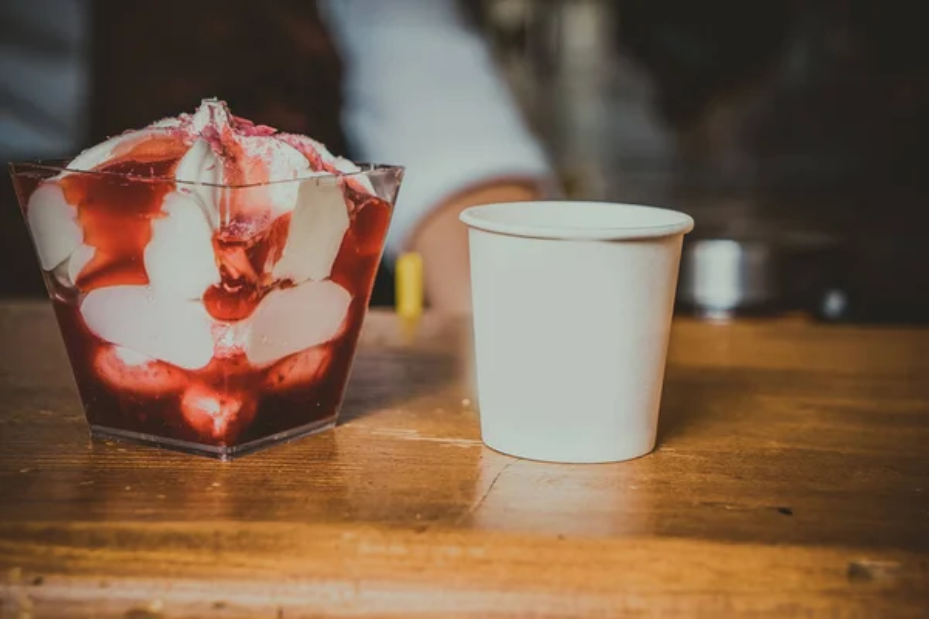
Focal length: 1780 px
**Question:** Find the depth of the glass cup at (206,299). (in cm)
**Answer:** 40.6 cm

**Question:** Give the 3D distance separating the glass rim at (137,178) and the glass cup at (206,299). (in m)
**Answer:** 0.032 m

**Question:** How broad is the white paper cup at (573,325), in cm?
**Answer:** 6.1 cm

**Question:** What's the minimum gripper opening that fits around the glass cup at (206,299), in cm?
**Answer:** 7.6 cm

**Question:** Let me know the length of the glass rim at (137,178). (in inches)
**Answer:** 3.7 in

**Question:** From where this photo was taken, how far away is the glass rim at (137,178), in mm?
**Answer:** 401 mm

